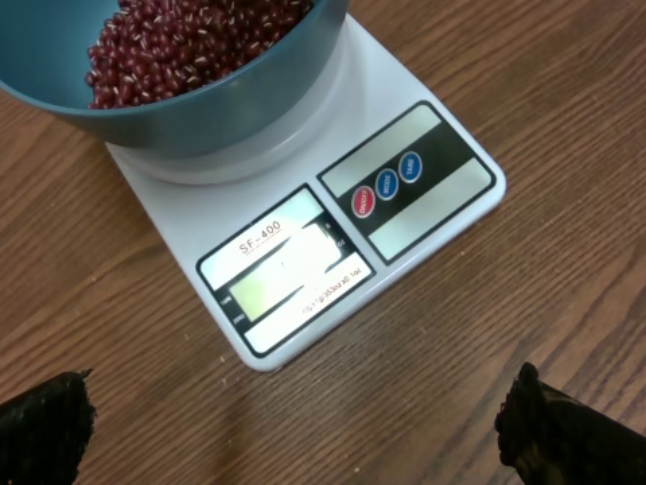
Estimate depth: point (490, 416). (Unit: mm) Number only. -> 193
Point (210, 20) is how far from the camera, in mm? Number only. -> 206
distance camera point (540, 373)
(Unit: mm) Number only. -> 197
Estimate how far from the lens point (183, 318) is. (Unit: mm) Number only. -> 221
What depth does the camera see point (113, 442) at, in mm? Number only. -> 206
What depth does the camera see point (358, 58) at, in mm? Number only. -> 231
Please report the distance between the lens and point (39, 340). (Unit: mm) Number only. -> 226
